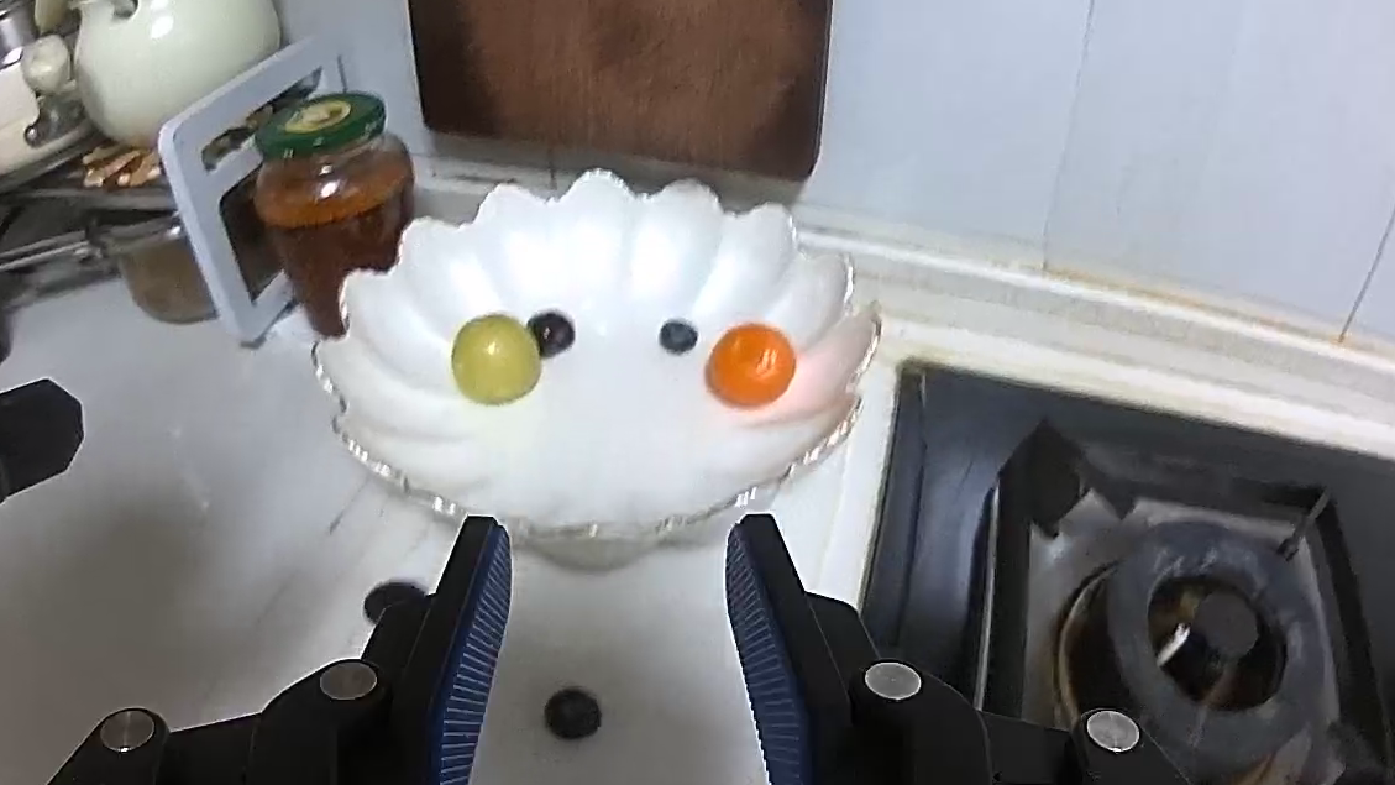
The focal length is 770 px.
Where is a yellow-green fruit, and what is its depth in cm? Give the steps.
Position in the image: (493, 354)
Edge pixels: (483, 317), (507, 402)
Apparent size = √((507 - 483)² + (402 - 317)²) = 88 px
Actual size ≈ 4.7 cm
Depth = focal length · actual size / apparent size = 770 · 4.7 / 88 = 41.1 cm
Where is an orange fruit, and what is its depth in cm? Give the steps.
Position in the image: (746, 370)
Edge pixels: (706, 364), (796, 364)
Apparent size = 796 - 706 = 90 px
Actual size ≈ 4.7 cm
Depth = focal length · actual size / apparent size = 770 · 4.7 / 90 = 40.2 cm
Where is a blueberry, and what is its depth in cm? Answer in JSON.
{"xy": [555, 331], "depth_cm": 43.3}
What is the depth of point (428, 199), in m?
0.56
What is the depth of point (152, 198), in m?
0.40
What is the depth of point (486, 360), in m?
0.40
